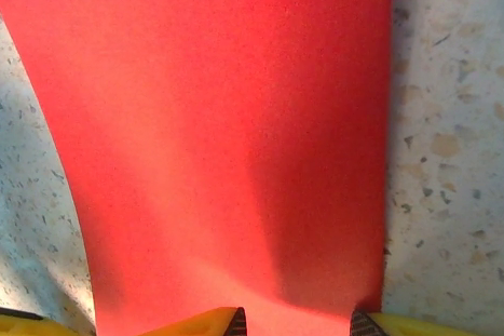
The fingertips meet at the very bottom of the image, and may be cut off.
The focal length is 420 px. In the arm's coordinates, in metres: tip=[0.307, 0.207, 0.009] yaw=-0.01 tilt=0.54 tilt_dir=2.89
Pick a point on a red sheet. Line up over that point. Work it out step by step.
Red sheet: pixel (203, 46)
Spot straight below the gripper: (317, 313)
Gap right in the image ≈ -0.027 m
Gap up in the image ≈ 0.059 m
Image right, in the arm's axes = (cos(yaw), sin(yaw)) = (cos(-0.01), sin(-0.01)) = (1.000, -0.010)
Image up, in the arm's axes = (-sin(yaw), cos(yaw)) = (0.010, 1.000)
Move = gap right · image right + gap up · image up = -0.027 · (1.000, -0.010) + 0.059 · (0.010, 1.000) = (-0.026, 0.059) m
Target = tip + move = (0.307, 0.207) + (-0.026, 0.059) = (0.281, 0.266) m
Distance to move = √((-0.026)² + 0.059²) = 0.064 m
Lined up before the move (within 0.02 m)? 0.064 ≥ 0.02, so no
